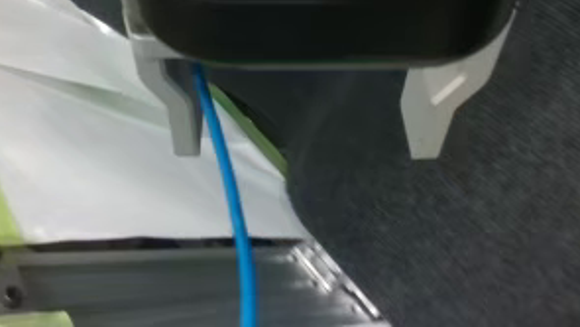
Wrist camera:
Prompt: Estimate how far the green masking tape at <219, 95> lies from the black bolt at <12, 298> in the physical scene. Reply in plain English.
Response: The distance separating the black bolt at <12, 298> and the green masking tape at <219, 95> is roughly 527 mm.

